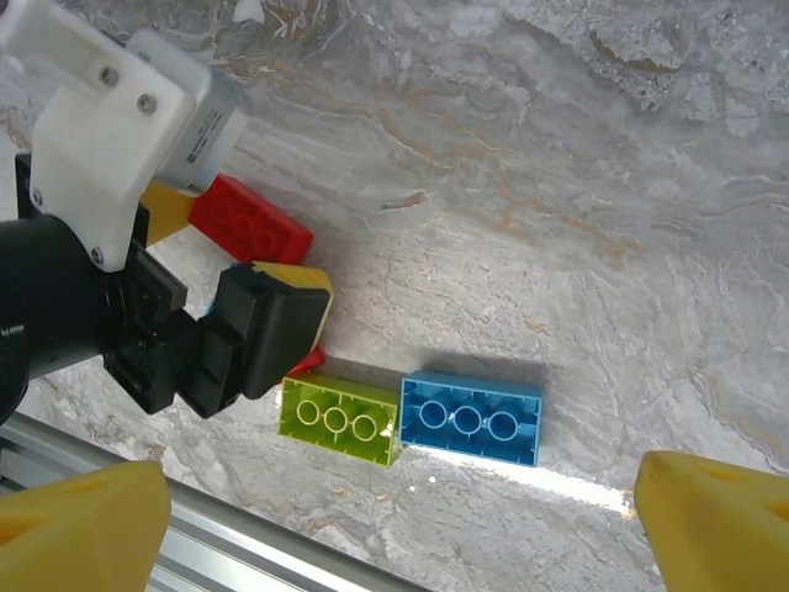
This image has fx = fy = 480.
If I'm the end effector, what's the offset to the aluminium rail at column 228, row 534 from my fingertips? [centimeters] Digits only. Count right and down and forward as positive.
-10.5, 18.9, 13.7

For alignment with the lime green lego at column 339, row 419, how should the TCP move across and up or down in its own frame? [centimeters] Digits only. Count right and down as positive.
-3.0, 9.1

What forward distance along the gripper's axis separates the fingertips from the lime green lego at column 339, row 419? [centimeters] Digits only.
12.8

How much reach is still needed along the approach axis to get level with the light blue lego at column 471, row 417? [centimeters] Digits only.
10.9

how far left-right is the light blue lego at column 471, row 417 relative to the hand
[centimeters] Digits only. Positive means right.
3.4

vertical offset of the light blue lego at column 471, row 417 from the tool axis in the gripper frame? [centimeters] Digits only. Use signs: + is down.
7.4

